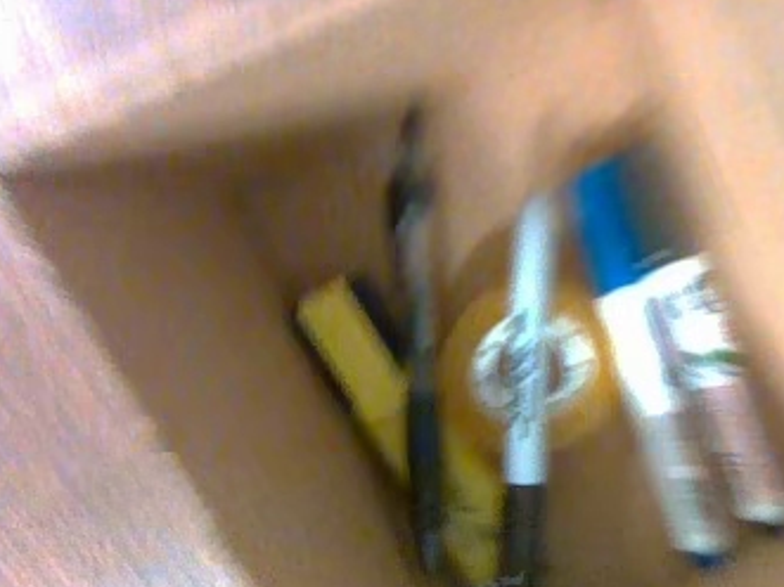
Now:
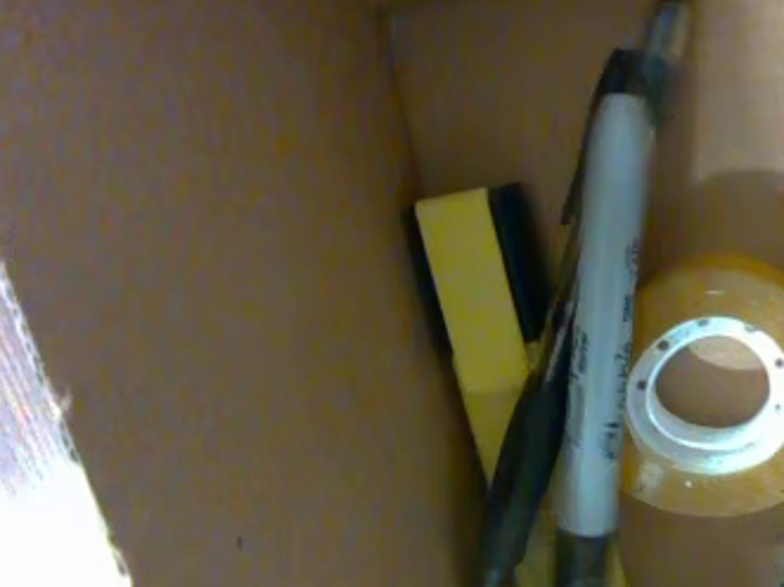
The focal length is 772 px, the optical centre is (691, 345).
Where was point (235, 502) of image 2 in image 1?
[248, 484]
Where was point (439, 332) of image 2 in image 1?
[338, 393]
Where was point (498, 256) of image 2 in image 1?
[362, 326]
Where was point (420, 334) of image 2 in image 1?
[325, 397]
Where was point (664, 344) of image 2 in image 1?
[488, 346]
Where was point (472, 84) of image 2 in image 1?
[309, 224]
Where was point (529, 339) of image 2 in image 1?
[399, 371]
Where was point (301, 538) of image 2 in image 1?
[292, 509]
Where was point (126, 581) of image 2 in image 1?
[208, 517]
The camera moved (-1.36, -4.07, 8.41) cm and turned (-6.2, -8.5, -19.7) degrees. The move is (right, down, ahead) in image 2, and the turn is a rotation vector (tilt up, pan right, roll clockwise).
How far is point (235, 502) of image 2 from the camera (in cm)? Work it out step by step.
Match in image 1: (248, 484)
Lens distortion: small
With the camera's turn undone = (248, 484) rotated by (6.2, 8.5, 19.7) degrees = (383, 267)
Disparity in y = 267 - 502 = -235 px
Pixels from centre = 267 - 345 = -78 px
Depth = (focal length × move down - pixels from centre × move ahead) / disparity = (772 × (-4.07) - (-78) × 8.41) / (-235) = (-3142.04 - (-655.98)) / (-235) = -2486.06 / (-235) = 10.6 cm
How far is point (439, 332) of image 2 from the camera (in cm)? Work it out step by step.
Match in image 1: (338, 393)
Lens distortion: small
With the camera's turn undone = (338, 393) rotated by (6.2, 8.5, 19.7) degrees = (483, 213)
Disparity in y = 213 - 332 = -119 px
Pixels from centre = 213 - 345 = -132 px
Depth = (focal length × move down - pixels from centre × move ahead) / disparity = (772 × (-4.07) - (-132) × 8.41) / (-119) = (-3142.04 - (-1110.12)) / (-119) = -2031.92 / (-119) = 17.1 cm
